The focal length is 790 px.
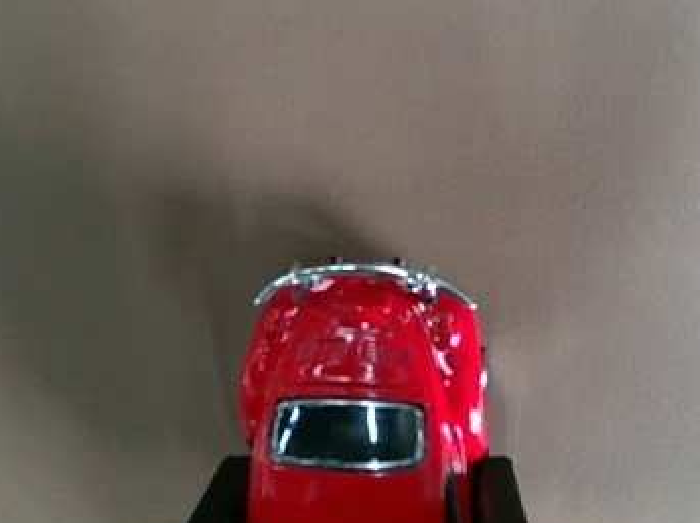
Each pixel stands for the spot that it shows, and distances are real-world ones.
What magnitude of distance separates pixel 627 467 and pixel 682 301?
0.036m

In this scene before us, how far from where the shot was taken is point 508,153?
13.9cm

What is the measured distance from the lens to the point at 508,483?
0.148 meters

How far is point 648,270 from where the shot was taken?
140 mm

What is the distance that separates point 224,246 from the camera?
15.9cm

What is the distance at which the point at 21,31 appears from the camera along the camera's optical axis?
0.511ft

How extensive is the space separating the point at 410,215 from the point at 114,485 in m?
0.094

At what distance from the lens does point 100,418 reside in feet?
0.589

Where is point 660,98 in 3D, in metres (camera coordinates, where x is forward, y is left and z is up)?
(0.130, -0.053, 0.028)

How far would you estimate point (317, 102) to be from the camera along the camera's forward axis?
14.5 centimetres

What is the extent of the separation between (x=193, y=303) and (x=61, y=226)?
0.104 feet

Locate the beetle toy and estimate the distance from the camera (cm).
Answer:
[358,497], 12.7 cm

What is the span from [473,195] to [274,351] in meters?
0.045

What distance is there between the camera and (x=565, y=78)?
0.436ft

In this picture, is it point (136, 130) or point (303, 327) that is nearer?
point (303, 327)

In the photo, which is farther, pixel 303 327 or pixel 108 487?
pixel 108 487

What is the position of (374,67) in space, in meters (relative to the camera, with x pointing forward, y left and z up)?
(0.141, -0.004, 0.035)

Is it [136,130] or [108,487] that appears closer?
[136,130]
